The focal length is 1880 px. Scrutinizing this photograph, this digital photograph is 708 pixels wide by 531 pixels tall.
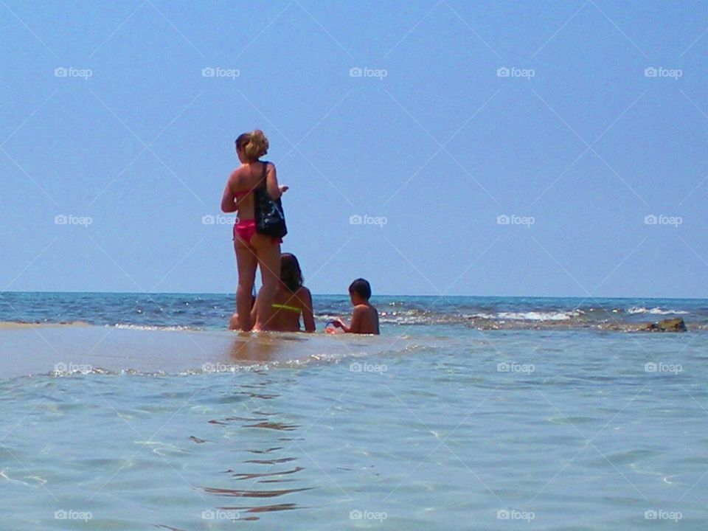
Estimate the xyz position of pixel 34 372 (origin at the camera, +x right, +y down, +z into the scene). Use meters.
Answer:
(-1.80, 0.60, 10.56)

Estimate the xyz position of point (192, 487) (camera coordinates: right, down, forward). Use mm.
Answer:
(-536, 733, 6211)

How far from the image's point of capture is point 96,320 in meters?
36.8

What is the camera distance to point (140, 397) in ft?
30.8

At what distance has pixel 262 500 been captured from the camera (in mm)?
5887

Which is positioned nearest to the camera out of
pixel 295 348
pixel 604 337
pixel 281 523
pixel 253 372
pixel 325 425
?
pixel 281 523

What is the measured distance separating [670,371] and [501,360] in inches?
68.1

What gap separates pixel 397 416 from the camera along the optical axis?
356 inches

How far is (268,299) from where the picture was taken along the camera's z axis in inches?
645

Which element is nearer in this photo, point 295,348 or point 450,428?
point 450,428

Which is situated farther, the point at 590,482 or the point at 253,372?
the point at 253,372

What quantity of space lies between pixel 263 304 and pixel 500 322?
1088 inches

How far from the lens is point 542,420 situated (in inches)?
360

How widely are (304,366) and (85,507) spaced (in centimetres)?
686

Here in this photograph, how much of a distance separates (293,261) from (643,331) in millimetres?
15215

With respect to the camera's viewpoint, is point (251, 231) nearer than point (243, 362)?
No

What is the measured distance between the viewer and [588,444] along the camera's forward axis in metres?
7.97

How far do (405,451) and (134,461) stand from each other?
1.19m

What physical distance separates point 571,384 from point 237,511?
670 cm

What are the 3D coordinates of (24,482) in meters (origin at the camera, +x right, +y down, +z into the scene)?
(-1.09, 0.72, 6.23)

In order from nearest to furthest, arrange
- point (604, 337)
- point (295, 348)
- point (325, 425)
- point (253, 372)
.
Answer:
point (325, 425) < point (253, 372) < point (295, 348) < point (604, 337)

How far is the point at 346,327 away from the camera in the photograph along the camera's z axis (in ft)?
64.3

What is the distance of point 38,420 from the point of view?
809cm
